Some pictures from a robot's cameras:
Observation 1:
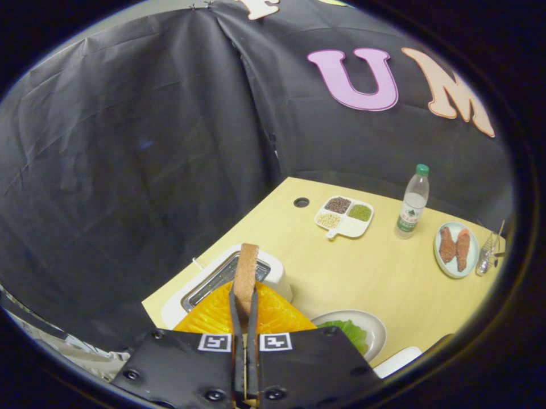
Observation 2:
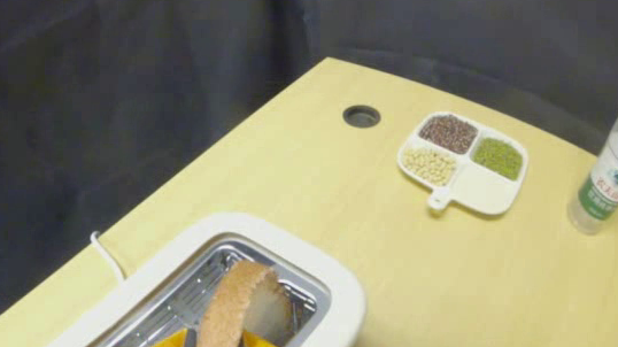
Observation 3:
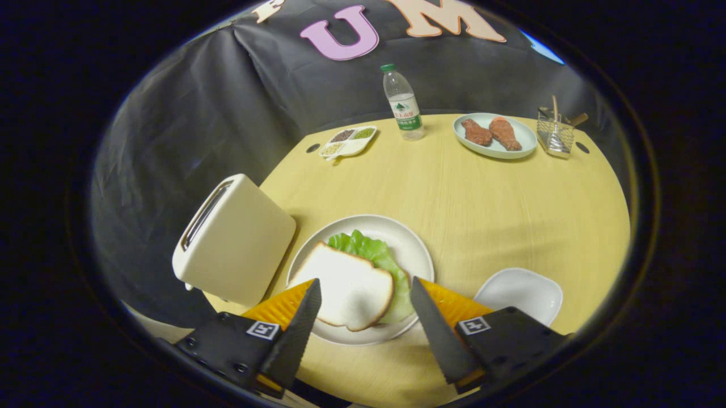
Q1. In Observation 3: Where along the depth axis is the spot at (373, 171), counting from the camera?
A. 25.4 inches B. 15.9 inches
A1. B.

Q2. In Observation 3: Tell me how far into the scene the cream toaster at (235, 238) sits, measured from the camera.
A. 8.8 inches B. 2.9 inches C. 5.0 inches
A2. A.

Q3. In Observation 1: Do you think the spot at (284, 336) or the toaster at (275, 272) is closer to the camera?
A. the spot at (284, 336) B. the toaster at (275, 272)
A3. A.

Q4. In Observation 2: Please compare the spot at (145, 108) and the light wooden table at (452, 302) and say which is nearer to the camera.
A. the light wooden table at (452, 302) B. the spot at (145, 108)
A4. A.

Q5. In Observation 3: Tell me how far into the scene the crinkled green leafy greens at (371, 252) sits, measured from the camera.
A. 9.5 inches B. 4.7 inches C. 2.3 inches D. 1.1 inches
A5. A.

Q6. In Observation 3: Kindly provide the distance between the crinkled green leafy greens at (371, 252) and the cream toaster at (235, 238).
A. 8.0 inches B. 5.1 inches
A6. A.

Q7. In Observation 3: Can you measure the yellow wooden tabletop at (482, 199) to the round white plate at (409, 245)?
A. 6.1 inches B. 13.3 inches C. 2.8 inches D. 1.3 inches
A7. A.

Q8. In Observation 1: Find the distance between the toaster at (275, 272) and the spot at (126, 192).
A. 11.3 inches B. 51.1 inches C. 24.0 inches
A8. C.

